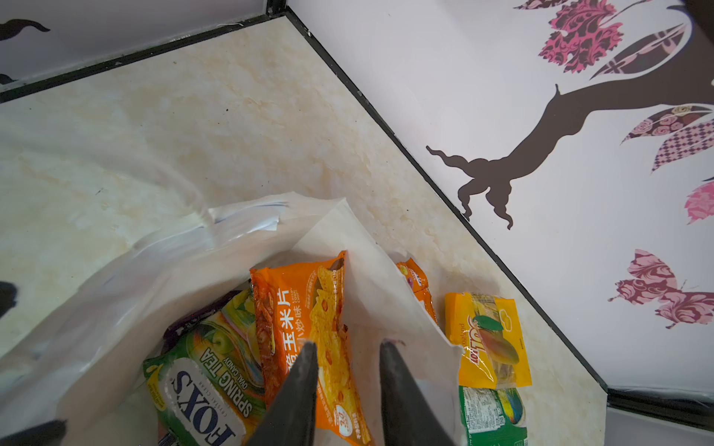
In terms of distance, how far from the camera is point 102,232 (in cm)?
30.9

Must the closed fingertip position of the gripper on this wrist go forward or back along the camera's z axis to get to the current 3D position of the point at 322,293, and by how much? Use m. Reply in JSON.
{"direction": "forward", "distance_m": 0.108}

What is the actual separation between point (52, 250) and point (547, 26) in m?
0.689

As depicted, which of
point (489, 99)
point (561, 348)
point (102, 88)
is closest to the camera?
point (102, 88)

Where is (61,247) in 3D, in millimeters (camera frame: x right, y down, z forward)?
(-330, 40, 289)

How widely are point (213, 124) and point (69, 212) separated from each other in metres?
0.208

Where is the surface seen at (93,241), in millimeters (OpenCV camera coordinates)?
(-306, 34, 302)

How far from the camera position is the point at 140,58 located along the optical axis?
40.1 cm

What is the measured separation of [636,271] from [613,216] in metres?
0.122

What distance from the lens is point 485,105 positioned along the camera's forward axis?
18.03 inches

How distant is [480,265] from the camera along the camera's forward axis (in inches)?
21.71

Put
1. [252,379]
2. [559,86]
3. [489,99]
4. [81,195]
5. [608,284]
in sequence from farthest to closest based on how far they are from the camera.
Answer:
[608,284]
[489,99]
[559,86]
[81,195]
[252,379]

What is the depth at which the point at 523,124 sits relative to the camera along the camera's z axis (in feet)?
1.445

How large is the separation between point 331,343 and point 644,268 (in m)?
0.612

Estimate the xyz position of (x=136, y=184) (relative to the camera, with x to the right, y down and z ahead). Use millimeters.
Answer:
(-285, -35, 340)

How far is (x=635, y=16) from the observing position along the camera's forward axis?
304mm

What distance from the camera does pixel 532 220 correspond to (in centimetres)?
52.5

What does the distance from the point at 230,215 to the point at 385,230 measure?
377 millimetres

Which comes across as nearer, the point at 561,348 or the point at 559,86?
the point at 559,86

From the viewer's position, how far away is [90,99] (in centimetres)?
34.9

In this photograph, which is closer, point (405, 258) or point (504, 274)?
point (405, 258)

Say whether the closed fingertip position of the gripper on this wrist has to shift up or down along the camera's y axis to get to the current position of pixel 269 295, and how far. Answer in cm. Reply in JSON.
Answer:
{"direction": "down", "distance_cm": 2.5}

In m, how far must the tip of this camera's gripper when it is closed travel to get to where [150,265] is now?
0.101

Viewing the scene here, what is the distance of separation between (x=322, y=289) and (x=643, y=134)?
50.0 cm

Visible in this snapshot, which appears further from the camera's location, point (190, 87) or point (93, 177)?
point (190, 87)

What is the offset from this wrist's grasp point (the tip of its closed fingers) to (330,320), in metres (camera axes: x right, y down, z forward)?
(-0.012, 0.029, 0.101)

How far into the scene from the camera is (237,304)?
280 millimetres
